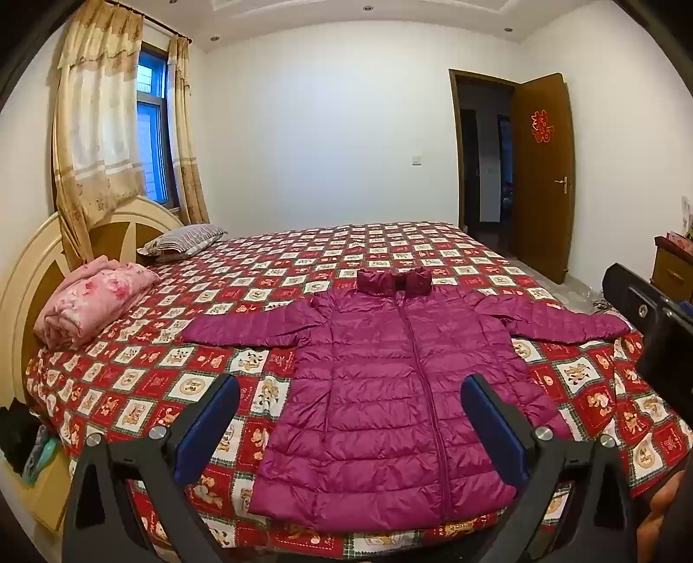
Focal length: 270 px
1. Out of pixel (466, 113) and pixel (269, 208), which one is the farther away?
pixel (466, 113)
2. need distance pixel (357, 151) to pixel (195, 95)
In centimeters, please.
175
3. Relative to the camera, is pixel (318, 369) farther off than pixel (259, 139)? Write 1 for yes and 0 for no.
0
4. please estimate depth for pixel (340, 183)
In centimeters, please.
216
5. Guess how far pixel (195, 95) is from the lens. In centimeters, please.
171
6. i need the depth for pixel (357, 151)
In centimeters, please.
204
